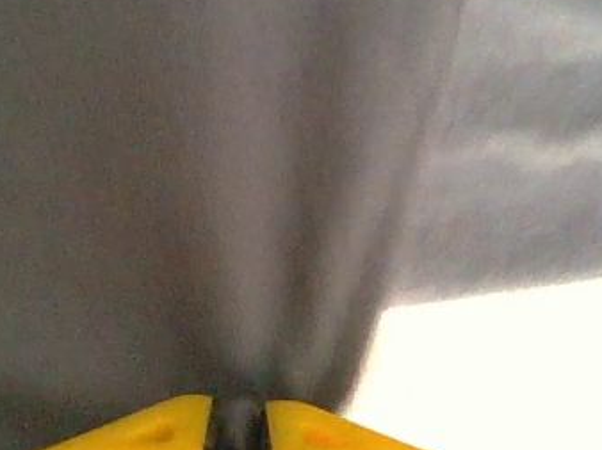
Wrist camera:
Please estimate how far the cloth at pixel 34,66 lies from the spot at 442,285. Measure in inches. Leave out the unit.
4.5

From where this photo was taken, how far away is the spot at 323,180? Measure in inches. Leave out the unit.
5.2

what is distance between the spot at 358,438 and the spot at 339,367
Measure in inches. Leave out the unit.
3.2

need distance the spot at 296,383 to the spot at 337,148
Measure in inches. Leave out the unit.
2.0

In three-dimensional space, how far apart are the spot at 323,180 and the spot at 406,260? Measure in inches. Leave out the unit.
1.6

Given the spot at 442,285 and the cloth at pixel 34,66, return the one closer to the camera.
cloth at pixel 34,66

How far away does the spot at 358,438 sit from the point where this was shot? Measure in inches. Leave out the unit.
3.2

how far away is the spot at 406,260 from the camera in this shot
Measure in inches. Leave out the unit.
6.4

